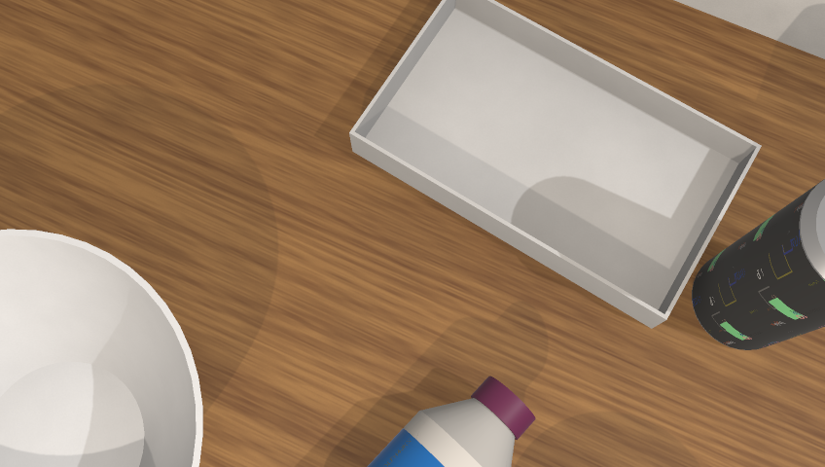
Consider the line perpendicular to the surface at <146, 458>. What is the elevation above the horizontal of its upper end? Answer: 35 deg
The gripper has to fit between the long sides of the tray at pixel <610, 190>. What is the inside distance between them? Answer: 4.2 inches
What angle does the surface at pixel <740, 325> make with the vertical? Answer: 0 deg
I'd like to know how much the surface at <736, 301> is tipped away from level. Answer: 90 deg
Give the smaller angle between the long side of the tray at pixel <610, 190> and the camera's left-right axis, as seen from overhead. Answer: 32 deg
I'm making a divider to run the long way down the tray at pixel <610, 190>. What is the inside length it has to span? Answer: 7.3 inches
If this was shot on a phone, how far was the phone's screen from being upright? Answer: 74 deg
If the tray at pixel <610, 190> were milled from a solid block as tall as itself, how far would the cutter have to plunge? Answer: 1.0 inches
